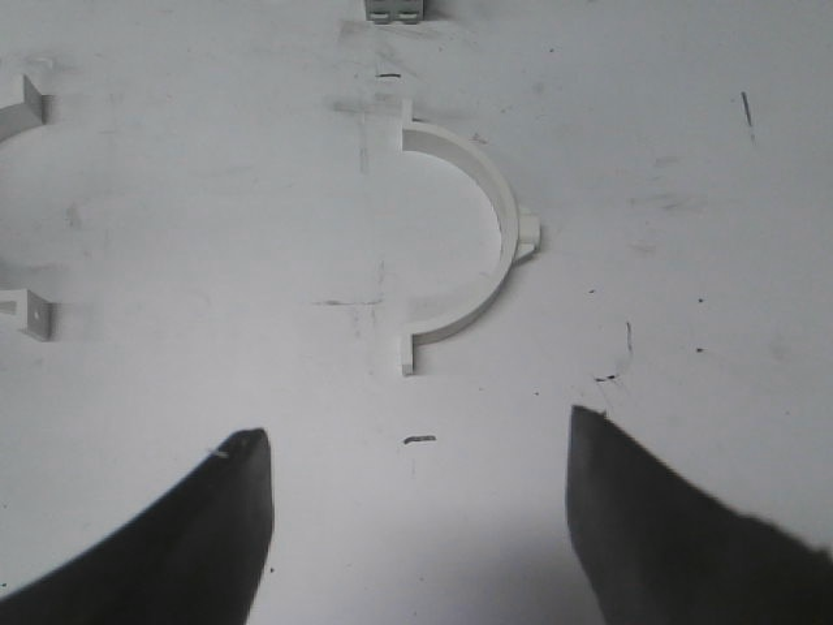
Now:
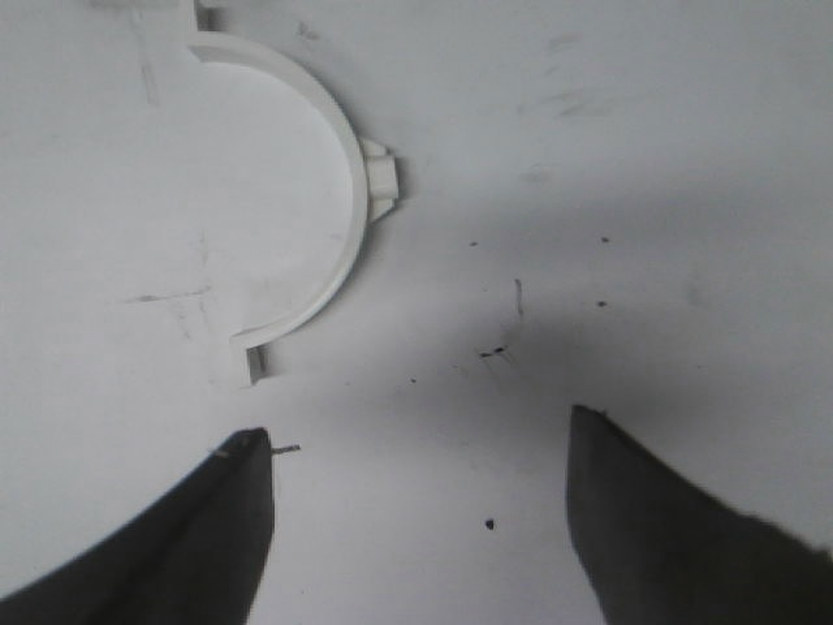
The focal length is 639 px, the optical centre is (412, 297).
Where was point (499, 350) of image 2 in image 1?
[611, 377]
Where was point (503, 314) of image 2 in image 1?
[615, 349]
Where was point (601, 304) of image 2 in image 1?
[699, 350]
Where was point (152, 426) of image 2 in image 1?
[319, 401]
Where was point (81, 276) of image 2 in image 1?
[288, 280]
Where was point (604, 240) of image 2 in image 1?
[700, 300]
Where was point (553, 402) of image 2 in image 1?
[659, 430]
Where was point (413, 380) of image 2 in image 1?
[536, 393]
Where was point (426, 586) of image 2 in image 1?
[537, 588]
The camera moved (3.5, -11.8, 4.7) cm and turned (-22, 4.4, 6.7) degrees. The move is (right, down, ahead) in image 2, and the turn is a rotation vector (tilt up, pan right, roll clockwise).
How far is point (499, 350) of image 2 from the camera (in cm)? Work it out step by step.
Same point in image 1: (611, 377)
Lens distortion: small
Without the rotation = (611, 377) rotated by (22, -4.4, -6.7) degrees = (557, 107)
Disparity in y = 107 - 350 = -243 px
Pixels from centre = 107 - 297 = -190 px
Depth = (focal length × move down - pixels from centre × move ahead) / disparity = (639 × (-11.8) - (-190) × 4.7) / (-243) = (-7540.2 - (-893)) / (-243) = -6647.2 / (-243) = 27.4 cm
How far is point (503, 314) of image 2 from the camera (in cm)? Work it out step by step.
Same point in image 1: (615, 349)
Lens distortion: small
Without the rotation = (615, 349) rotated by (22, -4.4, -6.7) degrees = (561, 77)
Disparity in y = 77 - 314 = -237 px
Pixels from centre = 77 - 297 = -220 px
Depth = (focal length × move down - pixels from centre × move ahead) / disparity = (639 × (-11.8) - (-220) × 4.7) / (-237) = (-7540.2 - (-1034)) / (-237) = -6506.2 / (-237) = 27.5 cm
